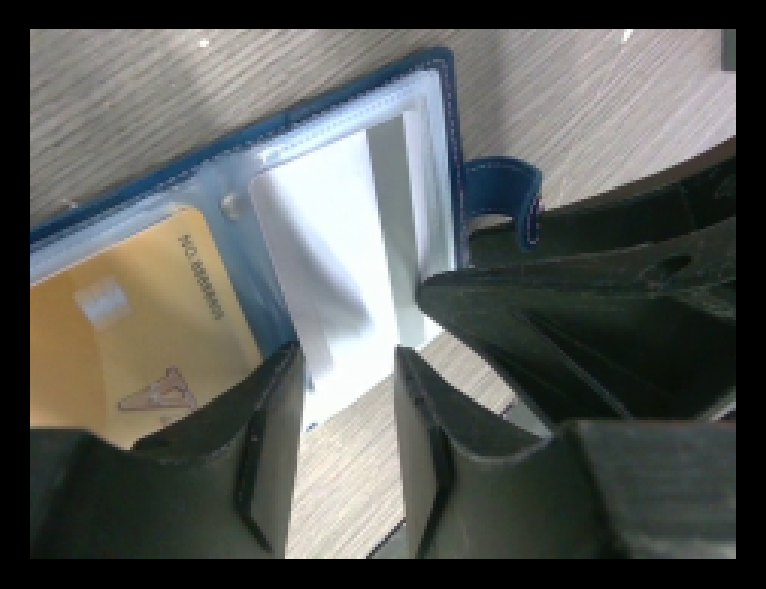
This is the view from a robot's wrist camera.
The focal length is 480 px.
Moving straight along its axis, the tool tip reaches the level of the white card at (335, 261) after 1.7cm.
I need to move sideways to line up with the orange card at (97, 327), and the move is 5.7cm left.
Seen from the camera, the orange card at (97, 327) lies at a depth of 11.0cm.
